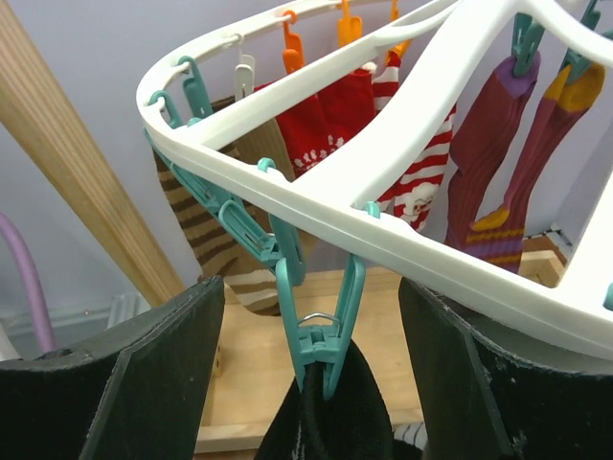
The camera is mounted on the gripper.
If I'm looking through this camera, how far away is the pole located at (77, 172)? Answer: 255 millimetres
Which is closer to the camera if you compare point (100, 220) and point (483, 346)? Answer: Point (483, 346)
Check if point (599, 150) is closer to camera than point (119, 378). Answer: No
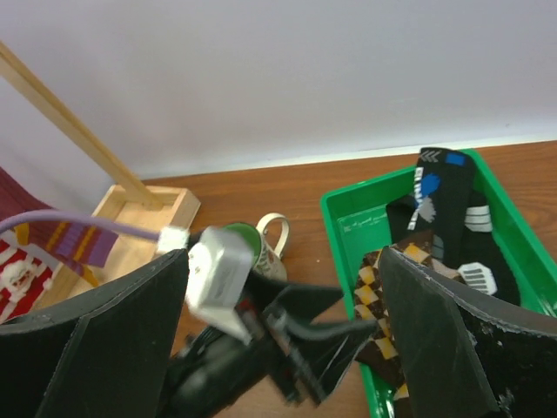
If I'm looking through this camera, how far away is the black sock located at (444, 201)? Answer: 472 millimetres
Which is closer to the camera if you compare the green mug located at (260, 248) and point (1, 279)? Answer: The green mug located at (260, 248)
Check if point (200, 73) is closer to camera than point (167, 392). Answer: No
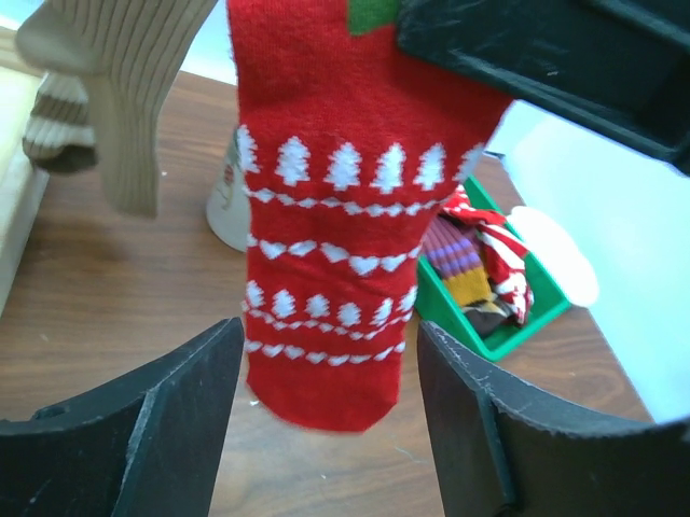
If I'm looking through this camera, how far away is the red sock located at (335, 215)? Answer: 122 millimetres
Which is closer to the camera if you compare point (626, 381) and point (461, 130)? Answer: Point (461, 130)
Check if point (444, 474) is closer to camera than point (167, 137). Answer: Yes
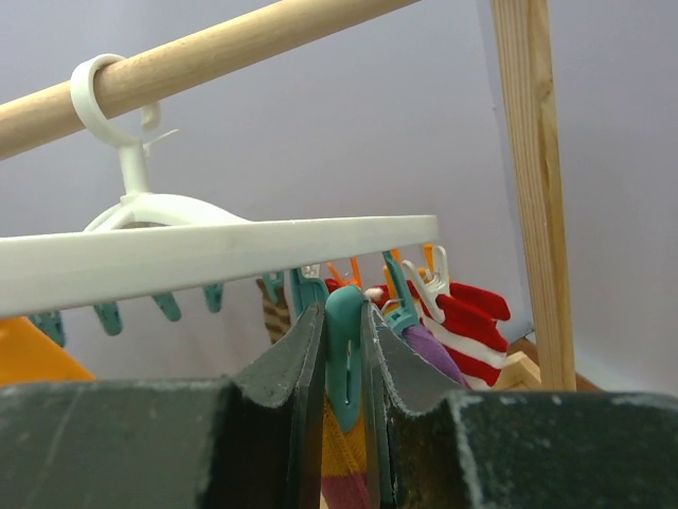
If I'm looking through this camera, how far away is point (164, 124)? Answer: 485 millimetres
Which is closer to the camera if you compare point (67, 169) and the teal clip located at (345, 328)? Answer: The teal clip located at (345, 328)
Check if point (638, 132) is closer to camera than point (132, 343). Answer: Yes
